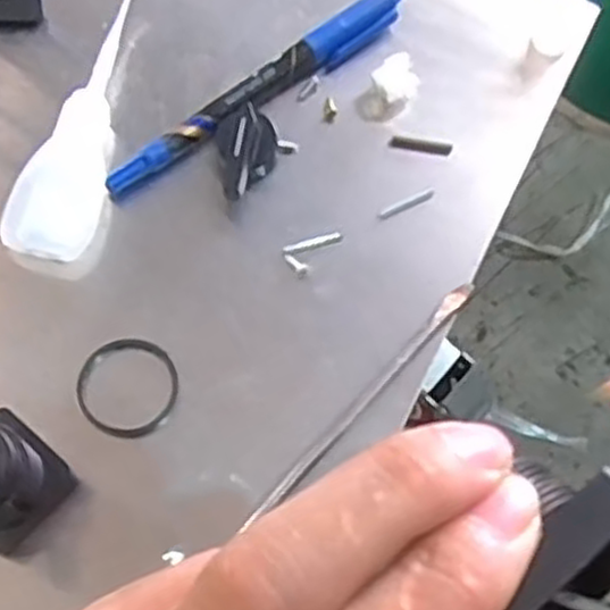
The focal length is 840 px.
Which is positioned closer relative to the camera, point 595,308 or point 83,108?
point 83,108

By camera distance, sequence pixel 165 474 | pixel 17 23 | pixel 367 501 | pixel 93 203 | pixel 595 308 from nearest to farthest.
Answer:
pixel 367 501 < pixel 165 474 < pixel 93 203 < pixel 17 23 < pixel 595 308

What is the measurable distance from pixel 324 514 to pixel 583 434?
0.592m

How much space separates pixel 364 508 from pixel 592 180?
71.2 cm

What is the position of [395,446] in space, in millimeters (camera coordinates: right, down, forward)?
(14, 22, 131)

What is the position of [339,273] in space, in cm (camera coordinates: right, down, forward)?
(1.2, -1.1, 30.7)

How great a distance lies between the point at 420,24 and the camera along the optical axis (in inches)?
13.93

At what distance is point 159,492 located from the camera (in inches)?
10.53

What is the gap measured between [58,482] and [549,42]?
25.4 centimetres

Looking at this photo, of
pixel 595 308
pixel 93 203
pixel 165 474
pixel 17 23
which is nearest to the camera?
pixel 165 474

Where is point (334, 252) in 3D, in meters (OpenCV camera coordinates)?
(0.011, -0.019, 0.310)

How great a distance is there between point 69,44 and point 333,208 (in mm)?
126

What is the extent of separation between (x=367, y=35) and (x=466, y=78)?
4.3 centimetres

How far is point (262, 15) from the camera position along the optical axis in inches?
14.09

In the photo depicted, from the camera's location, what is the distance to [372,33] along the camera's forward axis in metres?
0.346

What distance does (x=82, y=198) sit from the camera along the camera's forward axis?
303 mm

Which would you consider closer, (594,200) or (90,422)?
(90,422)

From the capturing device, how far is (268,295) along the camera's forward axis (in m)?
0.302

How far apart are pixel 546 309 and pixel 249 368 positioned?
48.3cm

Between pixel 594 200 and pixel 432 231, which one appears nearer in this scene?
pixel 432 231

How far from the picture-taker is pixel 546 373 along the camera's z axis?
2.276ft

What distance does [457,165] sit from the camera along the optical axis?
328 millimetres

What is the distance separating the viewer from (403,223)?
1.040 feet
